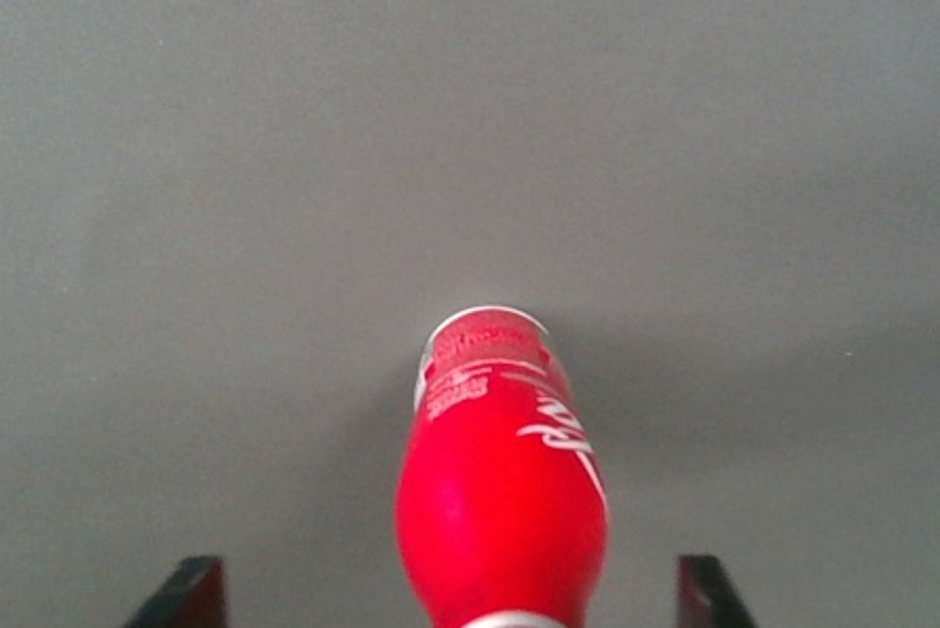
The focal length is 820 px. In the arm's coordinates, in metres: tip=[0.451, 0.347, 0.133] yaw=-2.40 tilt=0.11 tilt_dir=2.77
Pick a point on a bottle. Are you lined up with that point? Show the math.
Bottle: pixel (503, 516)
Where the gripper would land: (443, 535)
Offset right in the image ≈ 0.013 m
Offset up in the image ≈ 0.003 m
Image right, in the arm's axes = (cos(yaw), sin(yaw)) = (cos(-2.40), sin(-2.40)) = (-0.737, -0.675)
Image up, in the arm's axes = (-sin(yaw), cos(yaw)) = (0.675, -0.737)
Move = offset right × image right + offset up × image up = 0.013 × (-0.737, -0.675) + 0.003 × (0.675, -0.737) = (-0.008, -0.011) m
Target = tip + move = (0.451, 0.347) + (-0.008, -0.011) = (0.443, 0.336) m
Distance to move = √((-0.008)² + (-0.011)²) = 0.014 m
Lined up (within 0.02 m)? 0.014 < 0.02, so yes
